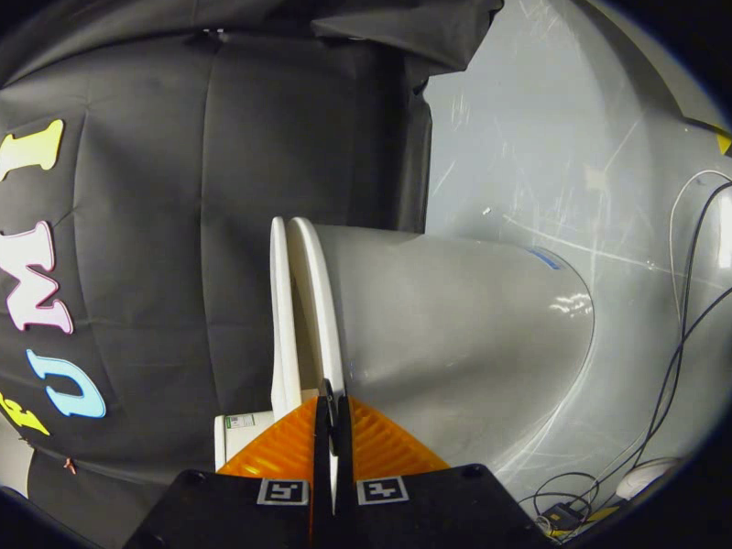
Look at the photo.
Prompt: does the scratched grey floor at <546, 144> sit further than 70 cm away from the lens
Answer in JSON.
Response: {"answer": false}

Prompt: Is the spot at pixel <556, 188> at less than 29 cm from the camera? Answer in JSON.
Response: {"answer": false}

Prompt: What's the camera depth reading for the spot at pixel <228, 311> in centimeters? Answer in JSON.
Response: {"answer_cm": 68.6}

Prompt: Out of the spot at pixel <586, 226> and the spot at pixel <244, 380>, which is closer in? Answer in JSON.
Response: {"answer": "spot at pixel <586, 226>"}

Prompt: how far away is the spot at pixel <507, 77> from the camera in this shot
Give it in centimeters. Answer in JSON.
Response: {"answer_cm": 41.6}

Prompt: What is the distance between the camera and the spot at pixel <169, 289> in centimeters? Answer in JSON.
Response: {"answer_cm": 61.6}

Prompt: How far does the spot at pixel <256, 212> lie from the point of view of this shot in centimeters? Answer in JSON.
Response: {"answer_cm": 64.4}

